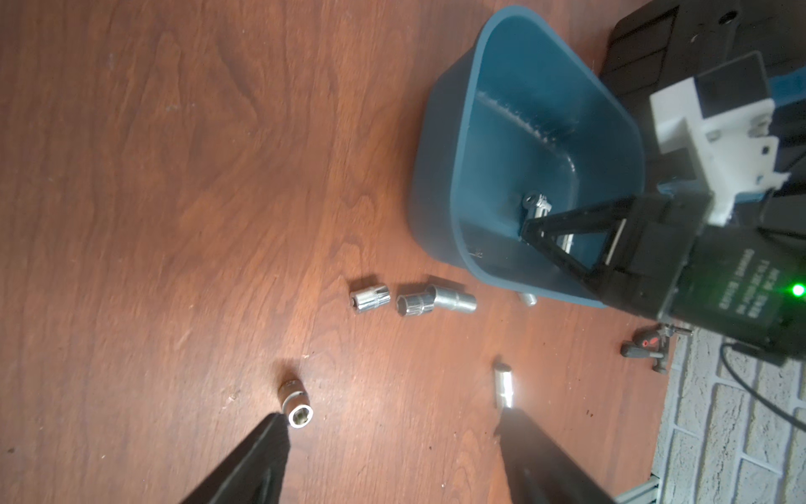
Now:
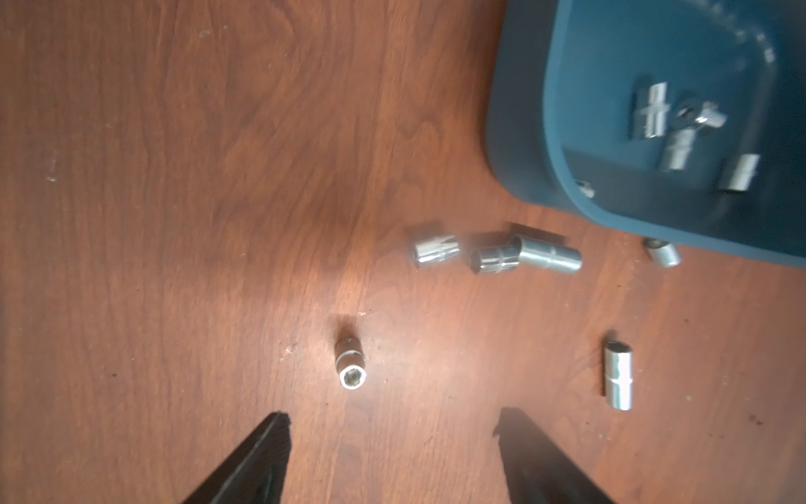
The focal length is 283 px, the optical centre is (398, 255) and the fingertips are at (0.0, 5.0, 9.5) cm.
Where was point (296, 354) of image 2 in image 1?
[238, 401]
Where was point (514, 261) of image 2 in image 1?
[430, 305]
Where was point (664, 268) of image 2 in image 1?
[528, 306]
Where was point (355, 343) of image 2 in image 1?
[299, 384]
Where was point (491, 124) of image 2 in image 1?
[413, 201]
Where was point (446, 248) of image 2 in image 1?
[380, 295]
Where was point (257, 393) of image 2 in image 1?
[194, 447]
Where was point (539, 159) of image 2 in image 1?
[446, 229]
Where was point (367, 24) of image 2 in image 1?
[320, 119]
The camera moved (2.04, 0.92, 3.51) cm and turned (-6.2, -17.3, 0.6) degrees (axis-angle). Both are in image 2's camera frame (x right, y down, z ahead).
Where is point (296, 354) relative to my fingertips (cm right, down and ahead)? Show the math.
In image 1: (238, 401)
Lens distortion: small
Corrected for the turn = (238, 401) rotated by (6.2, 17.3, -0.6) degrees = (342, 352)
Parallax in x = 342 - 296 = 46 px
Pixels from centre = 342 - 398 = -56 px
Depth = (focal length * move right - pixels from centre * move ahead) / parallax = (283 * 2.04 - (-56) * 3.51) / 46 = (577.32 - (-196.56)) / 46 = 773.88 / 46 = 16.8 cm
Right of the camera ~ -6.1 cm
Down from the camera ~ 5.5 cm
Offset = (right, down, depth) - fingertips = (-6.1, 5.5, 16.8) - (0.0, 5.0, 9.5) = (-6.1, 0.5, 7.3) cm
Between the fingers? no
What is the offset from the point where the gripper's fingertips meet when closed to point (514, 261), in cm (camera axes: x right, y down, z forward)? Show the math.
In image 1: (430, 305)
Lens distortion: small, but non-square pixels can throw off triangulation
Estimated depth ~ 17.4 cm
Right of the camera = (x - centre x) * depth / focal length = (514 - 398) * 17.4 / 283 = 7.1 cm
Down from the camera = (y - centre y) * depth / focal length = (261 - 255) * 17.4 / 283 = 0.4 cm
Offset = (right, down, depth) - fingertips = (7.1, 0.4, 17.4) - (0.0, 5.0, 9.5) = (7.1, -4.6, 7.9) cm
Between the fingers? no
